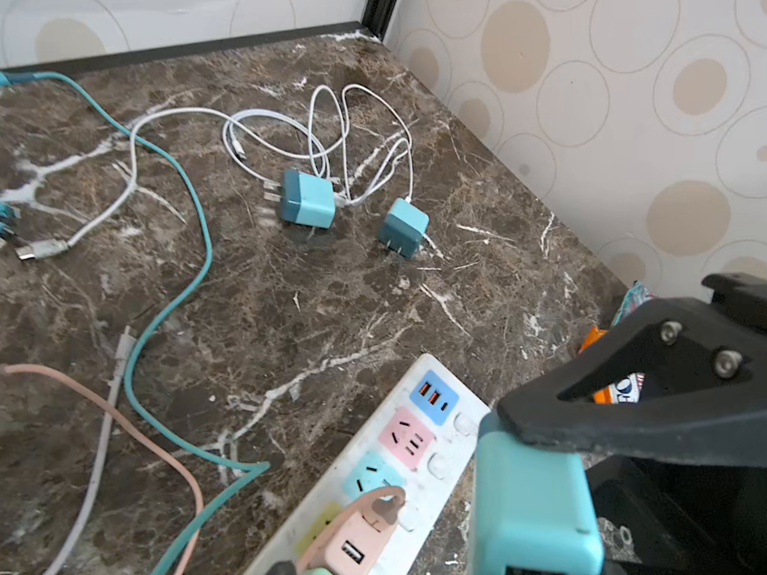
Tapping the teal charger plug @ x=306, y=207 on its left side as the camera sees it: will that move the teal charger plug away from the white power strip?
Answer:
No.
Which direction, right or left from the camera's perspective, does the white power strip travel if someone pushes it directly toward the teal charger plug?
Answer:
Left.
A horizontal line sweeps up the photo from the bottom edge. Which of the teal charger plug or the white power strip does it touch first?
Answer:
The white power strip.
